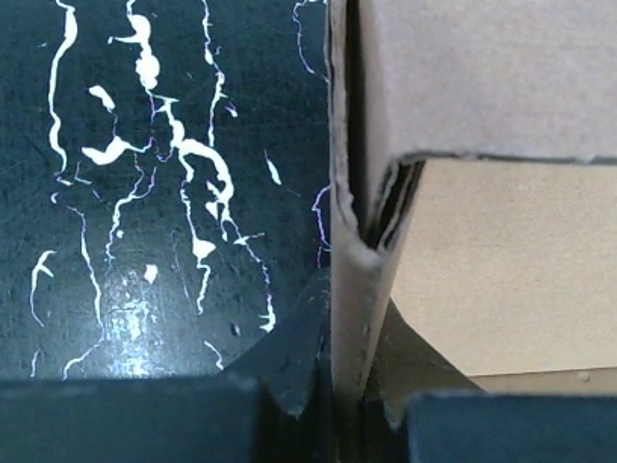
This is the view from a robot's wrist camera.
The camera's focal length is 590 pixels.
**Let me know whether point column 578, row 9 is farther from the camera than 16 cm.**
Nope

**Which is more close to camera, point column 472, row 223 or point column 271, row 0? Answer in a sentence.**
It's point column 472, row 223.

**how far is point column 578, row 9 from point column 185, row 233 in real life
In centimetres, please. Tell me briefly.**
17.7 cm or so.

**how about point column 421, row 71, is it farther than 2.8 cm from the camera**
Yep

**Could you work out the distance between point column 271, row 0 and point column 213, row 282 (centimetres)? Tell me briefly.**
Somewhere around 11.1 cm.

